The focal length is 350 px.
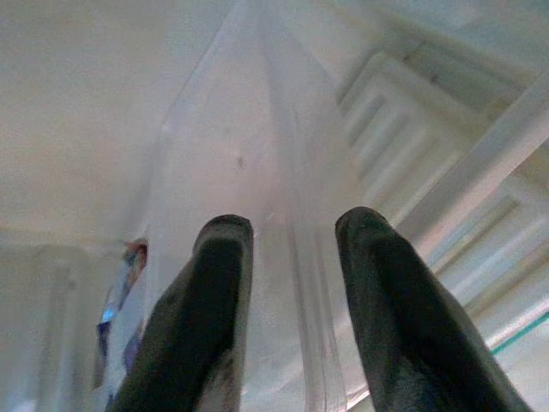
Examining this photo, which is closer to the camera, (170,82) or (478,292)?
(478,292)

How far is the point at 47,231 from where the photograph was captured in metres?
0.327

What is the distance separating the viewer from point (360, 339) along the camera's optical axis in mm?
79

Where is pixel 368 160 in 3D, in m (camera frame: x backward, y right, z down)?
(-0.289, 0.079, -0.034)

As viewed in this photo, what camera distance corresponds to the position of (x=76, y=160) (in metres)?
0.286

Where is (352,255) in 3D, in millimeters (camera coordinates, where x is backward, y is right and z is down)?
(-83, 19, 13)

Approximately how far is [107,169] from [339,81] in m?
0.218

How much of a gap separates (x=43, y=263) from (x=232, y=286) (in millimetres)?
355

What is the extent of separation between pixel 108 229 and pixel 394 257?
0.334m

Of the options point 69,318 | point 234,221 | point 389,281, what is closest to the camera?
point 389,281

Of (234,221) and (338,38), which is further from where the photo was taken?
(338,38)

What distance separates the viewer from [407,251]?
73 mm

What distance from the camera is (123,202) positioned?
1.070ft

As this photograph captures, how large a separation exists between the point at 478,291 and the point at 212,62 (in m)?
0.237

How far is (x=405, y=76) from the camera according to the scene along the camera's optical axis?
0.282 meters

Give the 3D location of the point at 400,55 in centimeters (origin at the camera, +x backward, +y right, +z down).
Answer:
(-31.6, 11.5, -13.2)

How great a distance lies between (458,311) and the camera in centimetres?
6.3

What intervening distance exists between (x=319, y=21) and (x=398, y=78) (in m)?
0.078

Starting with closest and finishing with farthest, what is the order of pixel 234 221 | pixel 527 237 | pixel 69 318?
pixel 234 221
pixel 527 237
pixel 69 318

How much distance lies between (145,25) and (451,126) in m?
0.220

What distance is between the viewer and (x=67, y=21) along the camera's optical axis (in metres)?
0.222

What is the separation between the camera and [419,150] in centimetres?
25.7

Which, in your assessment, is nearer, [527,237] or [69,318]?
[527,237]
